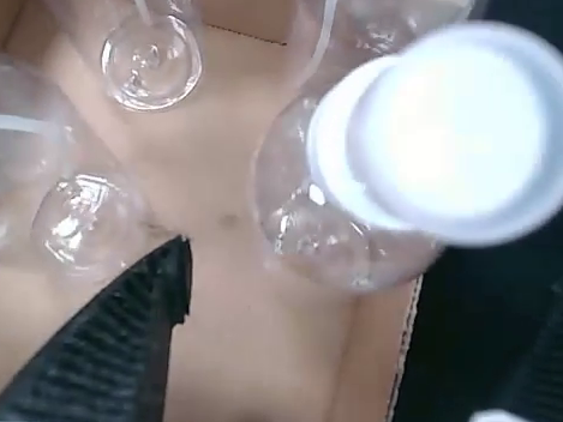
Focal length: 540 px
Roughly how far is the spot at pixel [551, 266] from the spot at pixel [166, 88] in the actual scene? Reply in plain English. They're about 14.7 centimeters apart.
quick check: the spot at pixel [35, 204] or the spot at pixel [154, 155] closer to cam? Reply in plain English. Closer: the spot at pixel [35, 204]
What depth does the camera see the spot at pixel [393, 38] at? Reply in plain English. It's roughly 11.1 centimeters from the lens.
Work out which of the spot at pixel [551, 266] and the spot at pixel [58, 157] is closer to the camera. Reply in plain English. It looks like the spot at pixel [58, 157] is nearer.
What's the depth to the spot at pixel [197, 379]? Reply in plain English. The camera is 17.7 centimeters from the spot at pixel [197, 379].
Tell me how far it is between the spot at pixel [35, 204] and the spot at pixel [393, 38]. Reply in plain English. Roughly 7.7 centimeters.
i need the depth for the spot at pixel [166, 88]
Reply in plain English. The depth is 19.5 centimeters.
